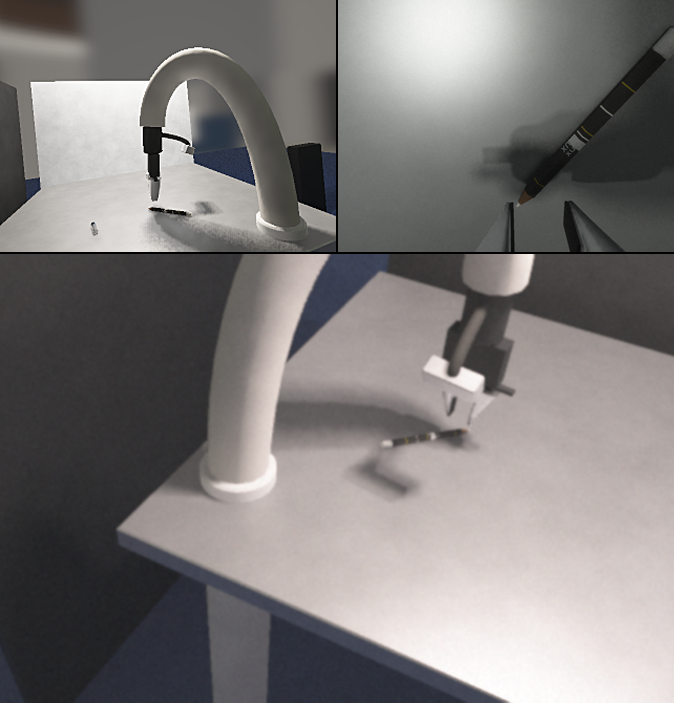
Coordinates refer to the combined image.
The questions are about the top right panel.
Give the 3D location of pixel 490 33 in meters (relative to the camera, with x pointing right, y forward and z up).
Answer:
(-0.008, 0.137, 0.045)

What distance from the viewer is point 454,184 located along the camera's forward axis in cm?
17.8

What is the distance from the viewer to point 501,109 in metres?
0.155

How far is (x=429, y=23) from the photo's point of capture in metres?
0.136

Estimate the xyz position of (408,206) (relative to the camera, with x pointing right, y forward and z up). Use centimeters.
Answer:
(-6.4, 18.6, -5.2)

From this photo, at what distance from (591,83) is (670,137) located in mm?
60

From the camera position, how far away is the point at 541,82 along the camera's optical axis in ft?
0.485

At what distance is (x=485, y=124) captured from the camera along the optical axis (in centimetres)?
15.9

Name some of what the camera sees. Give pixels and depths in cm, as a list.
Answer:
- pencil (606, 110): 14.5 cm

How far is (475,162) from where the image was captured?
170 millimetres

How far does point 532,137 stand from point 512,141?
0.49 inches

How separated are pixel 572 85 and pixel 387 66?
0.096m

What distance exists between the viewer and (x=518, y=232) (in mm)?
196

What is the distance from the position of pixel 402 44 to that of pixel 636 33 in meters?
0.115

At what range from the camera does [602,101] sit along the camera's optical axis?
5.98 inches
